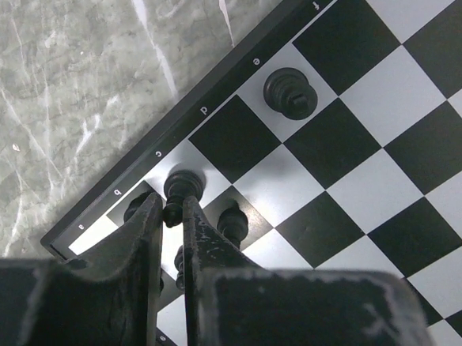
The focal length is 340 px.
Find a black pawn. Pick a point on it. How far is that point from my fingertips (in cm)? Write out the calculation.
Where the fingertips would meet: pixel (174, 198), depth ≈ 14.9 cm
Black pawn: pixel (232, 221), depth ≈ 16.8 cm
Forward = object depth − fingertip depth = 16.8 − 14.9 = 1.9 cm
Right of the fingertips ≈ 2.8 cm
Down from the fingertips ≈ 1.4 cm
Straight-line distance = √(forward² + right² + down²) = √(1.9² + 2.8² + 1.4²) = 3.7 cm
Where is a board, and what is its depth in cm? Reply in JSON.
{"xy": [377, 186], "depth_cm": 15.9}
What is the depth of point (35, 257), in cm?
22.1
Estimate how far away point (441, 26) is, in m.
0.136
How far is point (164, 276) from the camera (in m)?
0.192
